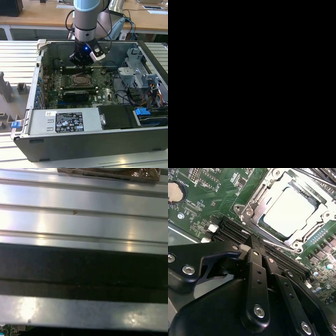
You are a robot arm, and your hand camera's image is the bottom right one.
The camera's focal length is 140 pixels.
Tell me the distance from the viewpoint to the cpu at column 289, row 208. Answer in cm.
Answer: 14.5 cm
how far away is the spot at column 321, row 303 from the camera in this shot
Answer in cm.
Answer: 9.8 cm
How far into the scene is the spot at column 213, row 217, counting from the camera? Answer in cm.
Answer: 14.4 cm
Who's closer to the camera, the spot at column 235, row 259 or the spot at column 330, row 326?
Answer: the spot at column 330, row 326
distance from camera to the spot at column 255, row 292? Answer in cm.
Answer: 7.3 cm
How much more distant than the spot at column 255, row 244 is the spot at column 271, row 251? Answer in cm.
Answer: 4.2 cm
